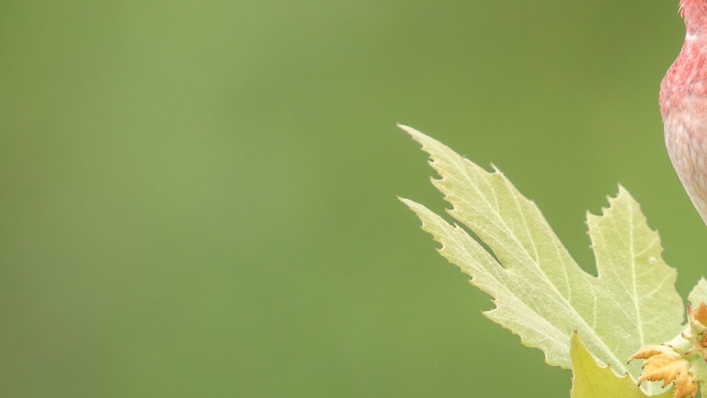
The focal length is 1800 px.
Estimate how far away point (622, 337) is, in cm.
43.2
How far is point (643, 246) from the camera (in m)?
0.450
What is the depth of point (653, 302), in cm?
44.0
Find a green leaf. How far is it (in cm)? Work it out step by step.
Position in the image: (549, 266)
Edges: (401, 126), (671, 334)
Span in pixels = sqrt((671 - 401)^2 + (334 - 126)^2) = 341 px
True span ≈ 8.1 cm
Distance = focal length * true span / span in pixels = 1800 * 8.1 / 341 = 42.8 cm
